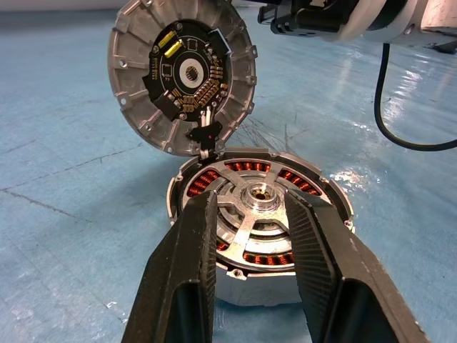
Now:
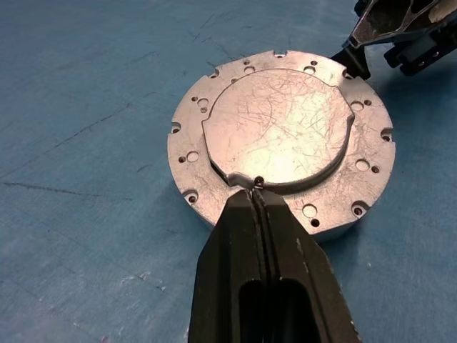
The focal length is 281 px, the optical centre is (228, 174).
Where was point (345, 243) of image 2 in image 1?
hidden
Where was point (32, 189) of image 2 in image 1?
[34, 204]
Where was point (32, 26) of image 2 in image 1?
[77, 62]
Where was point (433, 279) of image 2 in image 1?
out of view
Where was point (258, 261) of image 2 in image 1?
on the gripper
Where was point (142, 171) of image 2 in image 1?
[135, 206]
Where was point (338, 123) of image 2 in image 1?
hidden
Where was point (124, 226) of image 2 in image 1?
[105, 254]
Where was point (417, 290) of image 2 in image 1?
out of view
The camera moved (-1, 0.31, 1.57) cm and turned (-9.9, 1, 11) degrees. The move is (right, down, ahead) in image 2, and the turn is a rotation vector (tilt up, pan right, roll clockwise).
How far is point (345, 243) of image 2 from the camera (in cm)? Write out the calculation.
Match in image 1: hidden, so can't triangulate
Estimated depth ≈ 13.0 cm
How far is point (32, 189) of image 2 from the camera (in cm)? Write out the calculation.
Match in image 1: (34, 204)
Lens distortion: small
With the camera's turn undone = (34, 204) rotated by (9.9, -1, -11) degrees = (34, 193)
Disparity in y = 193 - 189 = 4 px, too small to triangulate
Estimated depth ≈ 15.2 cm
